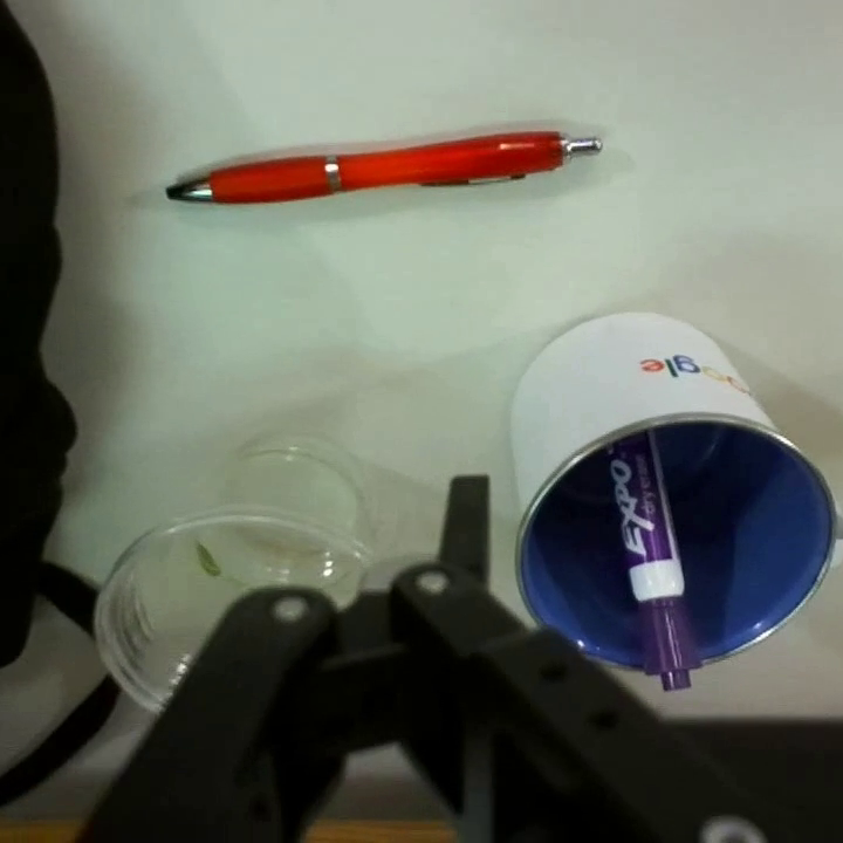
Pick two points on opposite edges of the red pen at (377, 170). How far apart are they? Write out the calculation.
Physical size ≈ 13.7 cm
Endpoints: (168, 193), (599, 146)
Apparent size = √((599 - 168)² + (193 - 146)²) = 434 px
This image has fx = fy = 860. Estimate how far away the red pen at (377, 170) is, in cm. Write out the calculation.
Depth = focal length × physical size / apparent size = 860 × 13.7 / 434 = 27.1 cm
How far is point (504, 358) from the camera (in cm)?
31.5
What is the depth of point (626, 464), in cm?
29.6
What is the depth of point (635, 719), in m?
0.09
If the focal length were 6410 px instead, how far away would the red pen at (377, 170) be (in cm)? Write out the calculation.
Depth = focal length × physical size / apparent size = 6410 × 13.7 / 434 = 202.3 cm
